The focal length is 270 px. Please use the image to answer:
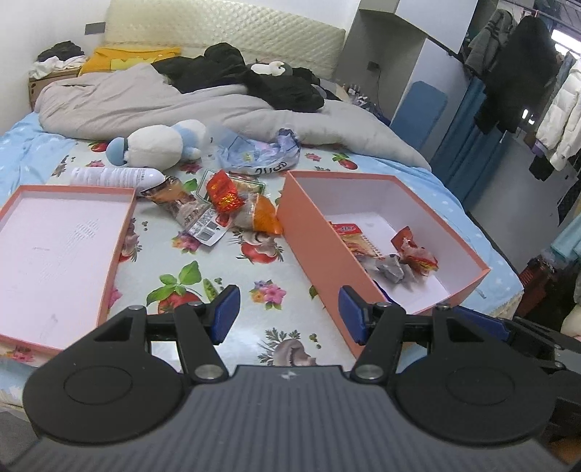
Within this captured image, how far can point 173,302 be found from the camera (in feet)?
1.188

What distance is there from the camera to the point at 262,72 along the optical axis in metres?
1.428

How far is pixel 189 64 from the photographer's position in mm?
986

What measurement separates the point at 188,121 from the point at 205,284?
43.6cm

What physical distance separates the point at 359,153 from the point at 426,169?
0.352m

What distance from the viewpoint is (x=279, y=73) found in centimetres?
143.9

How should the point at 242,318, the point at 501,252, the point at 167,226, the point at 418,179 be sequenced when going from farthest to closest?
the point at 501,252
the point at 418,179
the point at 167,226
the point at 242,318

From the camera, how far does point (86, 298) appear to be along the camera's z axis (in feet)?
1.016

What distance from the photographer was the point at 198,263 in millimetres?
435

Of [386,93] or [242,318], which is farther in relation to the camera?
[386,93]

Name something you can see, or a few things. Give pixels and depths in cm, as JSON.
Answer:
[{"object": "grey duvet", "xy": [153, 105], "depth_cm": 68.8}, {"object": "plush toy", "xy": [160, 143], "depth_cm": 51.2}, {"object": "white bottle", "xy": [116, 177], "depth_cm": 46.2}, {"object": "box lid", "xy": [113, 254], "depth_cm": 35.0}, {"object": "floral sheet", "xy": [225, 269], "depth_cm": 44.1}, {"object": "crumpled bag", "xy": [258, 154], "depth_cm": 72.1}]

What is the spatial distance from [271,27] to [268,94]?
1161 millimetres

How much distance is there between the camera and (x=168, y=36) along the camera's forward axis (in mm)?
1401

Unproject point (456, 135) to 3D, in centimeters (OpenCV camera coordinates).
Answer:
(157.5, -87.9, 212.1)

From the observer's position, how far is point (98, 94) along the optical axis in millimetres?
730

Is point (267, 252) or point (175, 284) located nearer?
point (175, 284)

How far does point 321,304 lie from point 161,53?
1.828 meters

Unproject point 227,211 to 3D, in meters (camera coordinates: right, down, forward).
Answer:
(-0.122, -0.034, 0.520)
